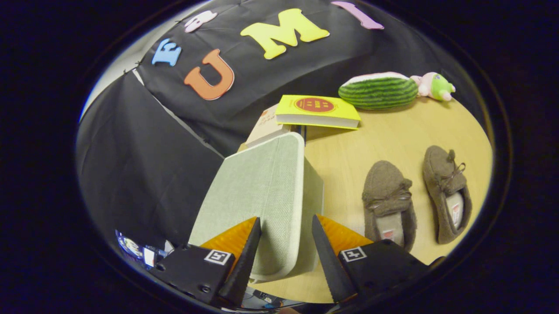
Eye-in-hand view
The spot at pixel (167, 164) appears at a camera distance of 0.680 m.
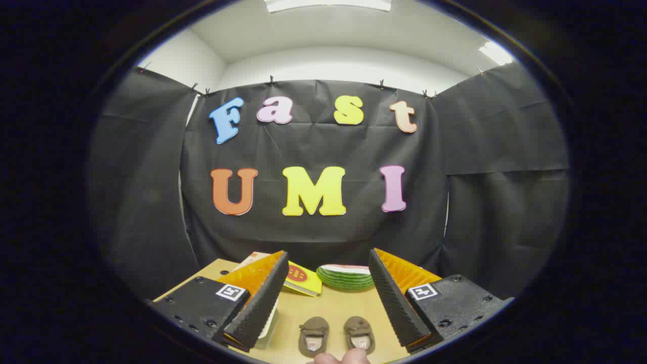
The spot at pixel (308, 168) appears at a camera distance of 0.870 m.
